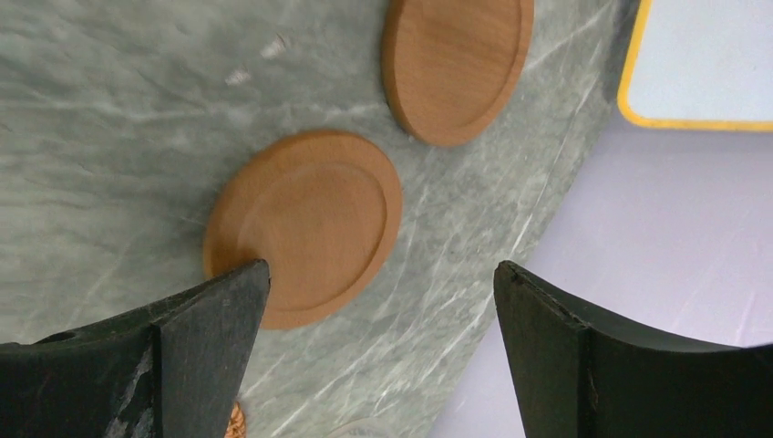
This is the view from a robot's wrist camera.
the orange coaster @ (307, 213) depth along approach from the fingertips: 21 mm
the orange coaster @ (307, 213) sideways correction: 29 mm to the left
